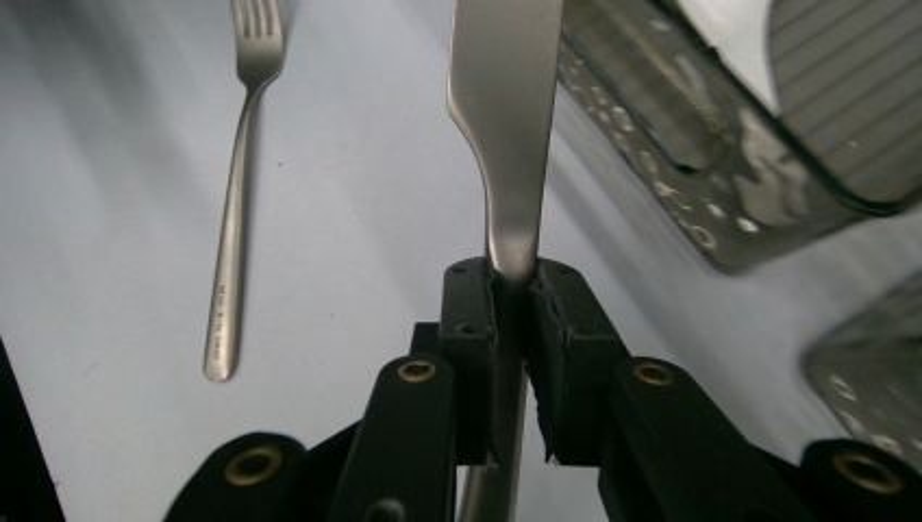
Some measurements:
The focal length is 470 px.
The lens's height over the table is 18.2 centimeters.
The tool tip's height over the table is 7.1 centimeters.
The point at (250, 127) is 0.0 centimeters above the table.
